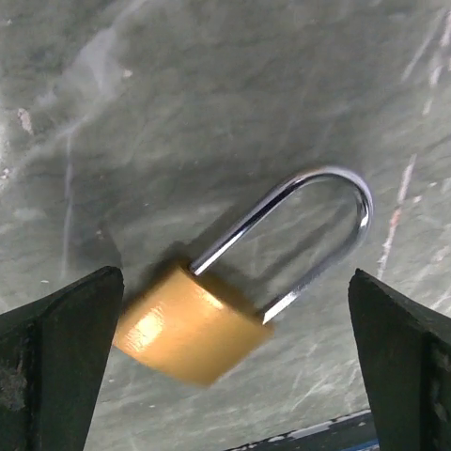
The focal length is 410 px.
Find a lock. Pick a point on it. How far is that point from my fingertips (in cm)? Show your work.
Where the fingertips would meet: at (234, 275), depth ≈ 14.9 cm
Lock: at (192, 326), depth ≈ 16.2 cm
Ahead = object depth − fingertip depth = 16.2 − 14.9 = 1.3 cm
Right of the fingertips ≈ -1.7 cm
Down from the fingertips ≈ 2.2 cm
Total distance = √(ahead² + right² + down²) = √(1.3² + (-1.7)² + 2.2²) = 3.1 cm
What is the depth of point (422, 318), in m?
0.097
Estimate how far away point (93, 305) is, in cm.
12.2
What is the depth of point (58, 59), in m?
0.108
